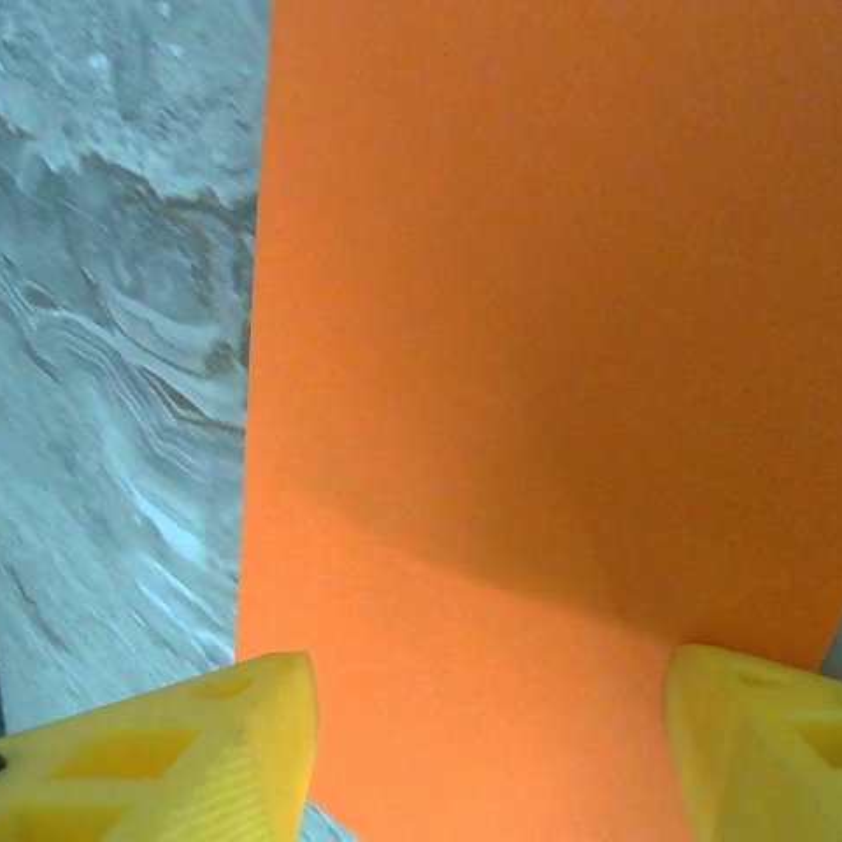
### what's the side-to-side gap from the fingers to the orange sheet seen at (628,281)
Right: 1.6 centimeters.

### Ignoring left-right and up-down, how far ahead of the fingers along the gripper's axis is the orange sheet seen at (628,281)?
1.2 centimeters.

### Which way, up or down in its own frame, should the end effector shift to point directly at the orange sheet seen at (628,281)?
Up.

